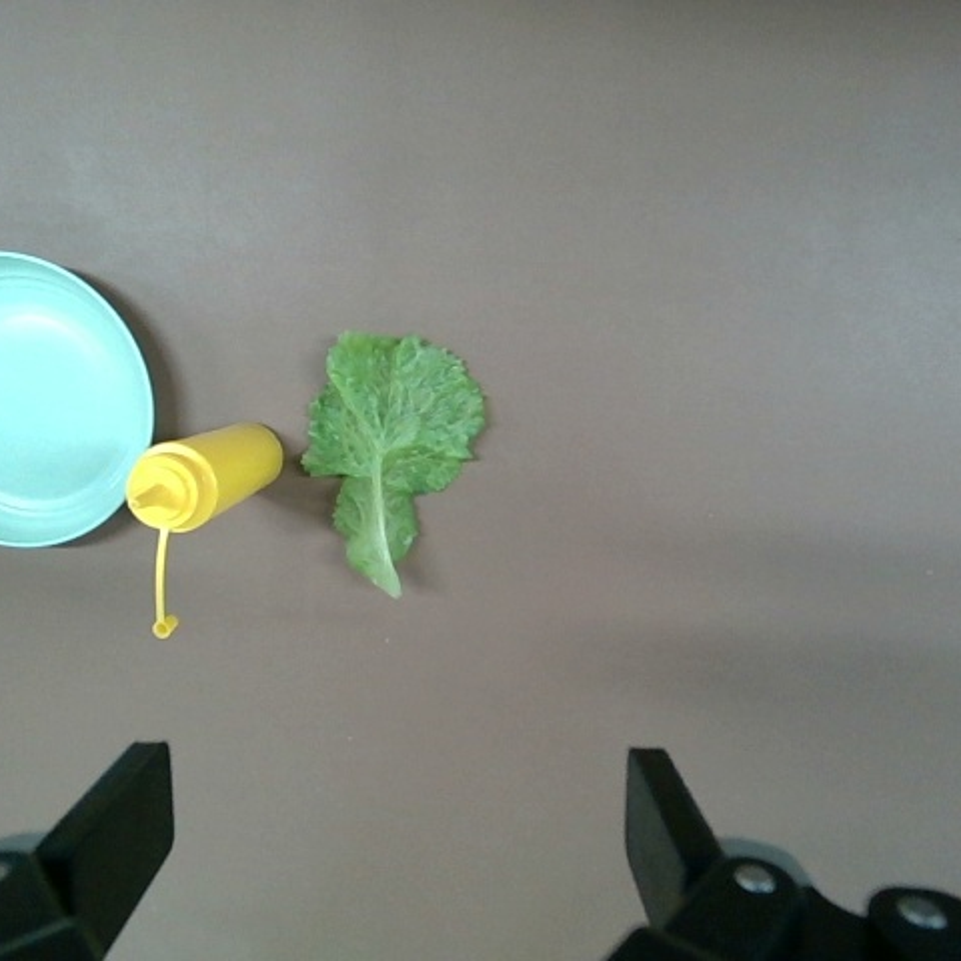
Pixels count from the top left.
how far ahead along the gripper direction is the yellow squeeze bottle
Roughly is fine. Spell it out.
Answer: twenty-three centimetres
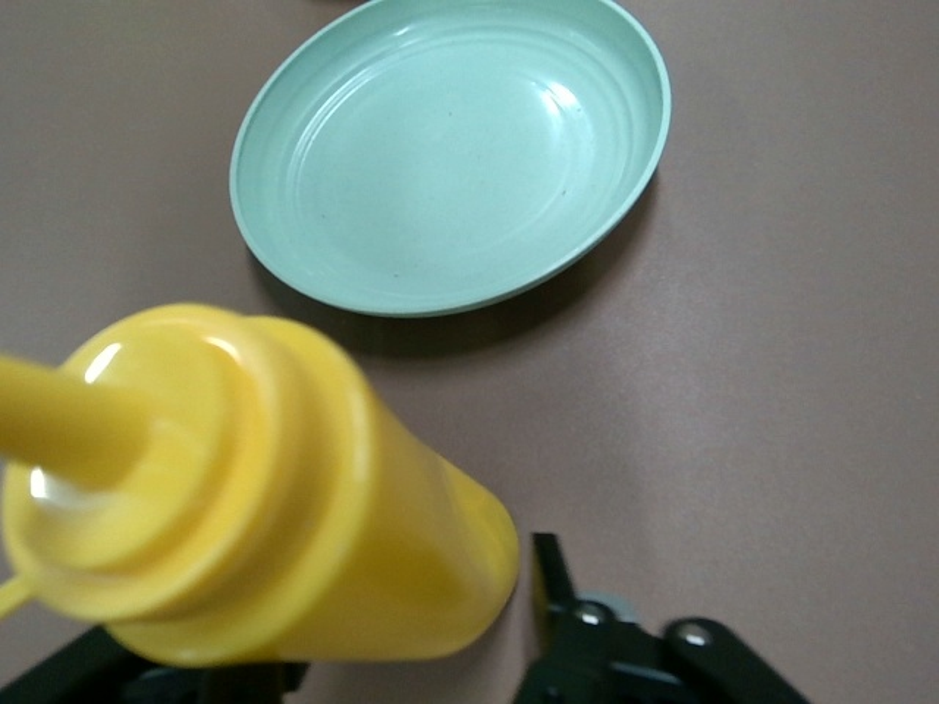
how far ahead along the gripper direction is the plate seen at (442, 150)
Roughly is fine. Spell it out.
Answer: twelve centimetres
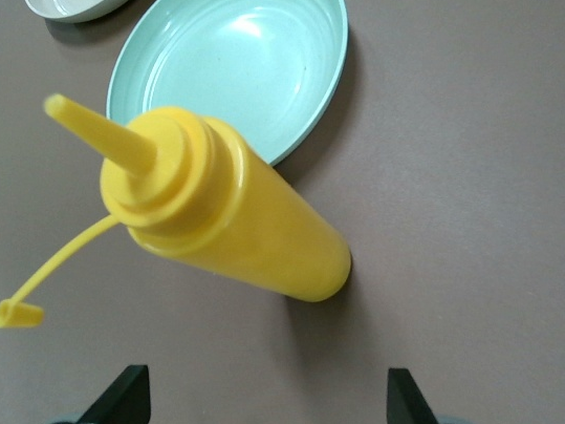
how far ahead along the gripper direction is the plate seen at (241, 49)
Roughly is fine. Spell it out.
Answer: seventeen centimetres
